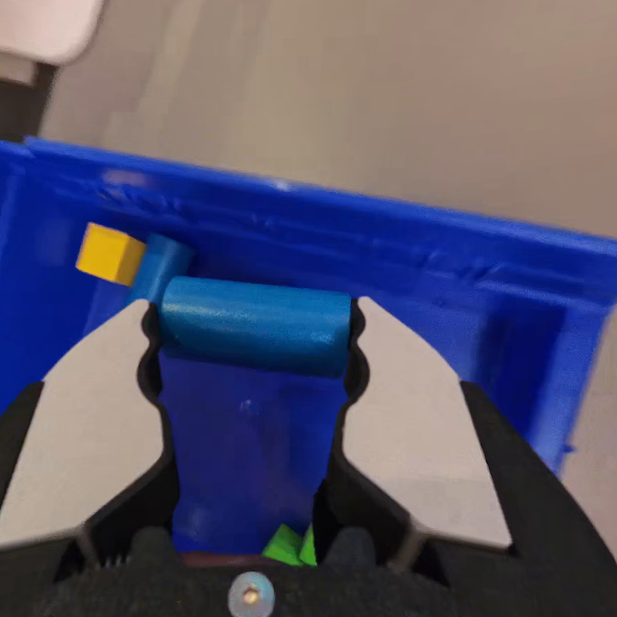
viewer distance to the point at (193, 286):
12.2 cm
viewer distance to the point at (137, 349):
9.4 cm
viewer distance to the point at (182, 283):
12.2 cm
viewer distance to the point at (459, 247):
15.6 cm
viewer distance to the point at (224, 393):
24.2 cm
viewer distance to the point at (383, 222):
15.0 cm
